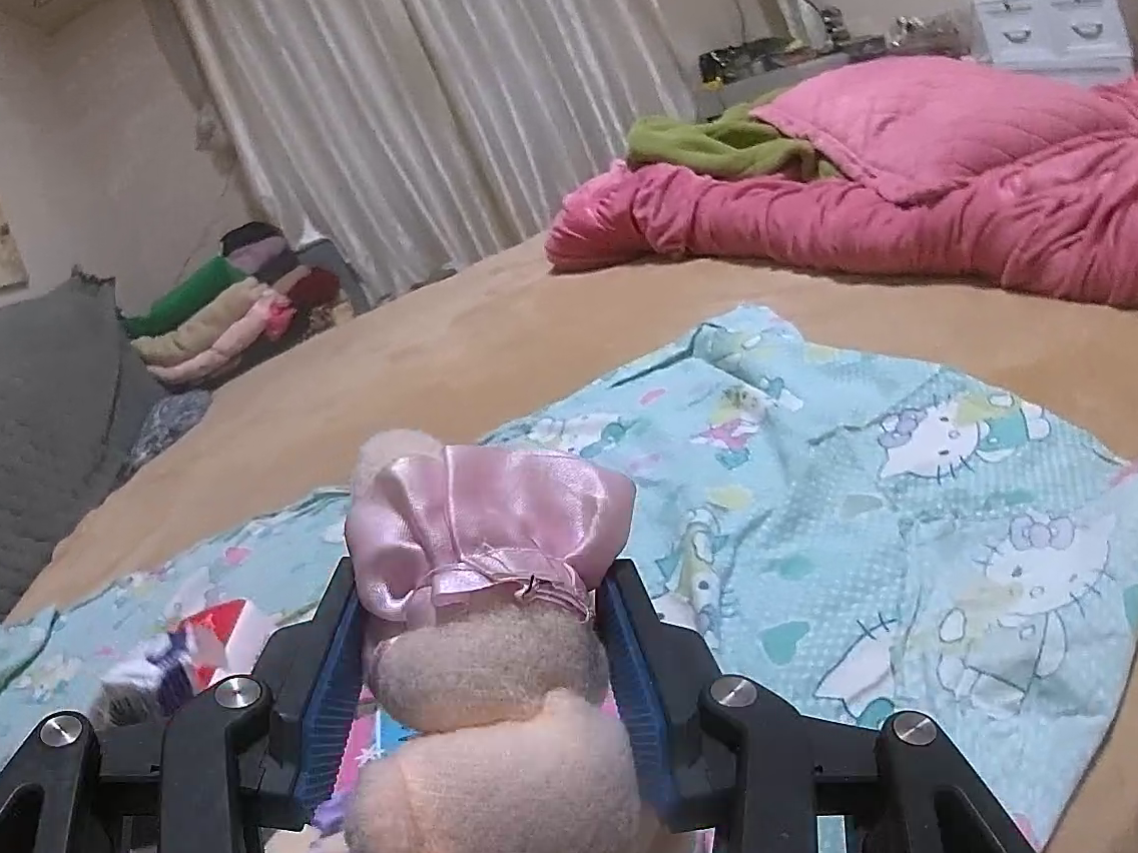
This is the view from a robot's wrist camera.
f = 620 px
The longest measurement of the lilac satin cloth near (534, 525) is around 52mm.
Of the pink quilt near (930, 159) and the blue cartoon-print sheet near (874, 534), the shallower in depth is the blue cartoon-print sheet.
